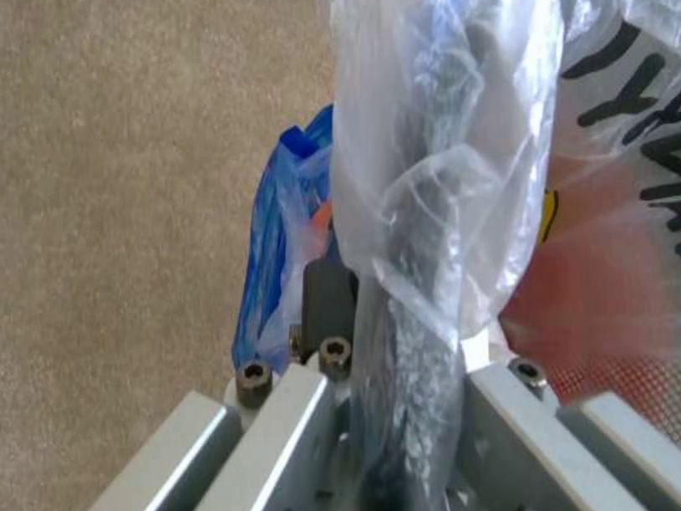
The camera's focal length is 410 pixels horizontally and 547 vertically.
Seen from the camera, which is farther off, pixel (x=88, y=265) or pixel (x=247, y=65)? Pixel (x=247, y=65).
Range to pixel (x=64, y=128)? Approximately 47.8 cm.
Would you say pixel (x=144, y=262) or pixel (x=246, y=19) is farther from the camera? Pixel (x=246, y=19).
